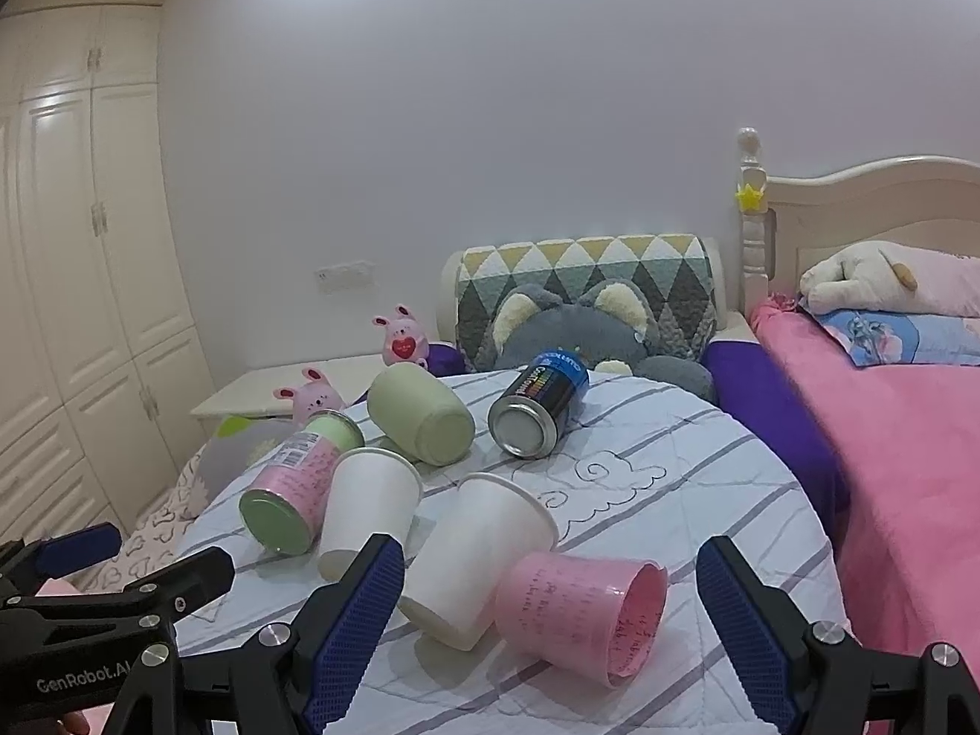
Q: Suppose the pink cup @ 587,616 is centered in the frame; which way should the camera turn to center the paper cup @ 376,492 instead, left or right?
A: left
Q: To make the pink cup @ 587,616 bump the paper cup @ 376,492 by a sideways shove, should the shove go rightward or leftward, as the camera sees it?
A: leftward
